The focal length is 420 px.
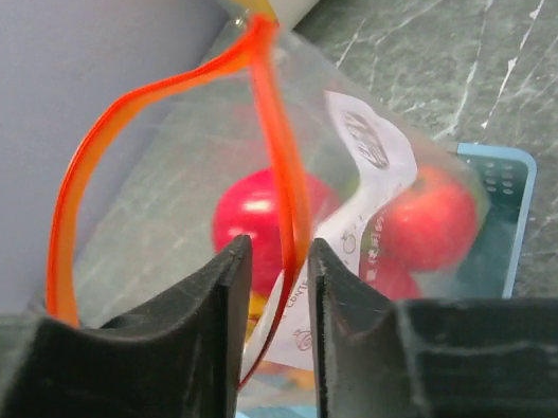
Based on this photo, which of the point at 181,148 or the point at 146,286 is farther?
the point at 181,148

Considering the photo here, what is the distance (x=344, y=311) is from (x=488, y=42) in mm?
519

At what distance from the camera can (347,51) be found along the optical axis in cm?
58.6

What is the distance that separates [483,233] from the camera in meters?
0.400

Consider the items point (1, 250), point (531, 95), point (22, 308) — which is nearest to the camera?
point (531, 95)

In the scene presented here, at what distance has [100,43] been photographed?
25.06 inches

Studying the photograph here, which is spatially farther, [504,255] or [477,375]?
[504,255]

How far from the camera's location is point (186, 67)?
2.497 feet

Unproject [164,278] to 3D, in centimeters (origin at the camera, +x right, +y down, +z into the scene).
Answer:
(-15.8, 9.6, 58.7)

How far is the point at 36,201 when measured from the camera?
650 millimetres

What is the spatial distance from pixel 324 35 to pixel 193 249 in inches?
14.64

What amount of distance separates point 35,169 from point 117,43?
23.0cm

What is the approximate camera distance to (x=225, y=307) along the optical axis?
0.277ft

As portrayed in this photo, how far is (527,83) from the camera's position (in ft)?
1.450

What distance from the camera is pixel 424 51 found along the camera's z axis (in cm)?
52.3

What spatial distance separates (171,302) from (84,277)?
65.6cm

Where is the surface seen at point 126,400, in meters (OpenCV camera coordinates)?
(-0.016, 0.020, 0.044)

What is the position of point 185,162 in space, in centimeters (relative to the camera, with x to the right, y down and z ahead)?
(-14.6, -7.4, 65.8)

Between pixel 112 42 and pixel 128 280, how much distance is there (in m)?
0.369

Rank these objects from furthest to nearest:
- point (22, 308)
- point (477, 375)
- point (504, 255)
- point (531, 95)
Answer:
point (22, 308), point (531, 95), point (504, 255), point (477, 375)

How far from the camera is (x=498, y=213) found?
402 mm

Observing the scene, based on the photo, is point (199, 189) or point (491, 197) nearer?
point (491, 197)

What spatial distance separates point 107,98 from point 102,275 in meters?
0.281
